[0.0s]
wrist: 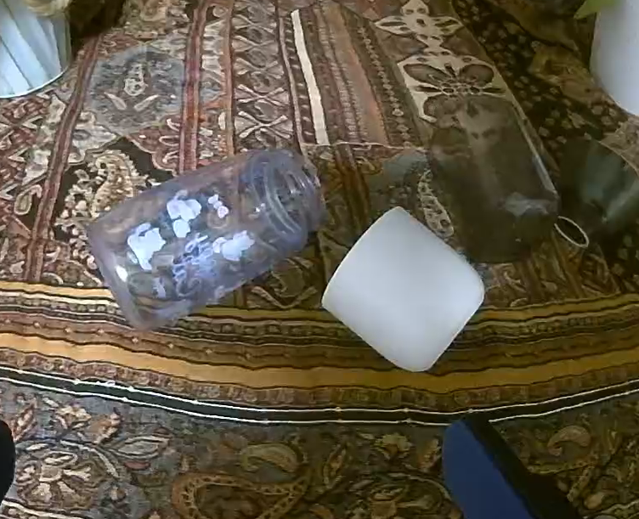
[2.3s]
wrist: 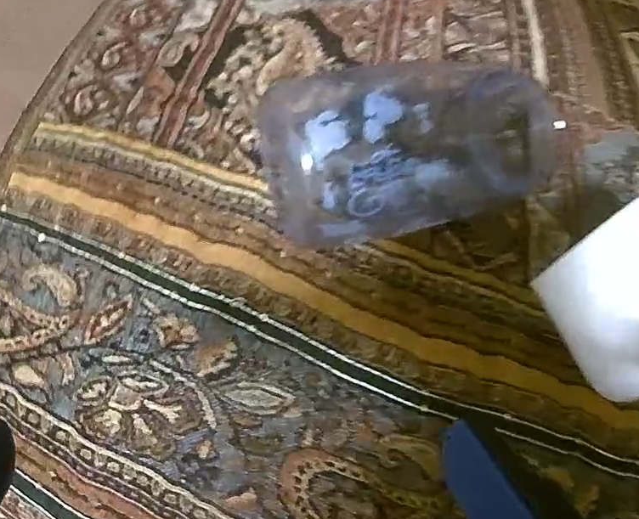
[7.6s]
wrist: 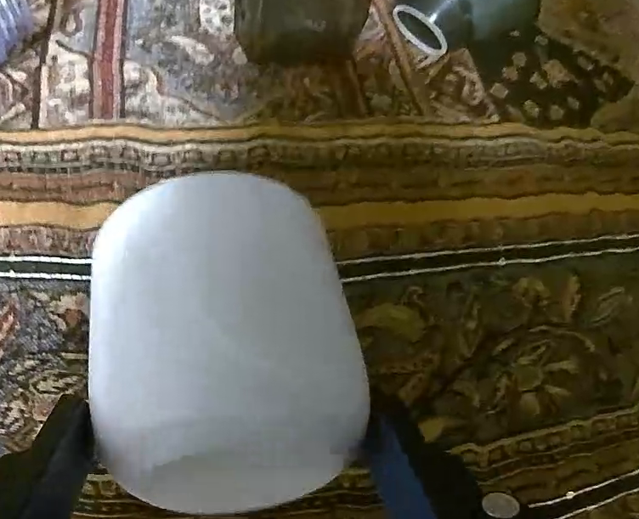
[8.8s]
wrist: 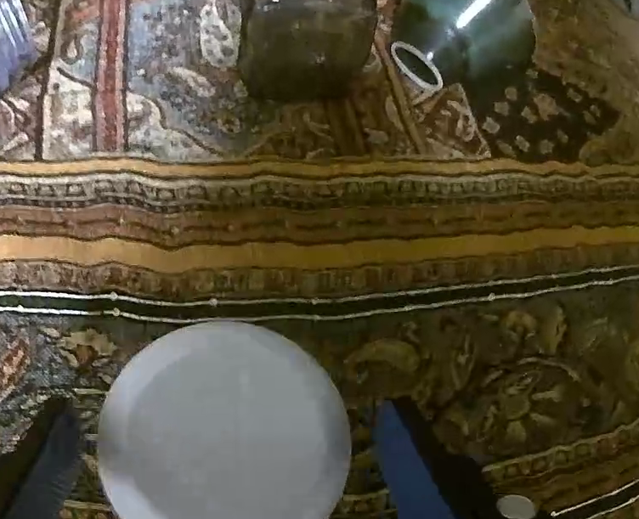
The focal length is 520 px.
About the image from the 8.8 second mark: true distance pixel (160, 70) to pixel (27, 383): 153 millimeters.
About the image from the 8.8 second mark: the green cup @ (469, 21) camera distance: 218 millimeters.
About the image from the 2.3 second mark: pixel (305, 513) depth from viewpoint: 177 millimeters.
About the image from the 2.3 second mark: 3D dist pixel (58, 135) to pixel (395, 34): 208 millimeters.
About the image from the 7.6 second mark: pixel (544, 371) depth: 185 millimeters.
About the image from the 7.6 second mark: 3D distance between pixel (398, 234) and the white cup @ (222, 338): 114 millimeters.
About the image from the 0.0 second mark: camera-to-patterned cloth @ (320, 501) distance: 237 millimeters.
